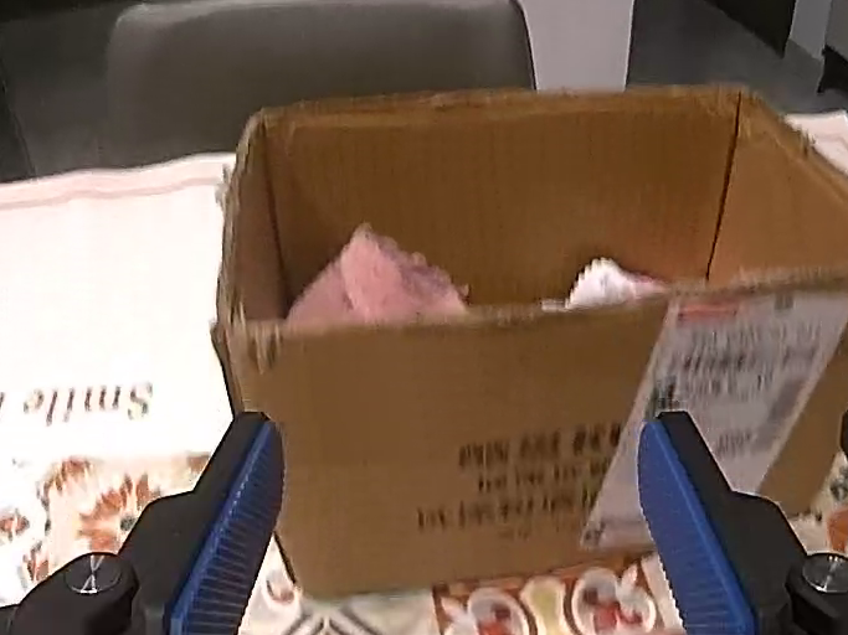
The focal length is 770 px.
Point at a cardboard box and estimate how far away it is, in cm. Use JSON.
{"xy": [445, 450], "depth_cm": 23.5}
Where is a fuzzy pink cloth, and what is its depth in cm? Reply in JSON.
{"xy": [376, 282], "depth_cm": 32.9}
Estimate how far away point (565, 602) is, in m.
0.287
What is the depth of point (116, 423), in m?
0.361
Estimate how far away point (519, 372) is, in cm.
22.0
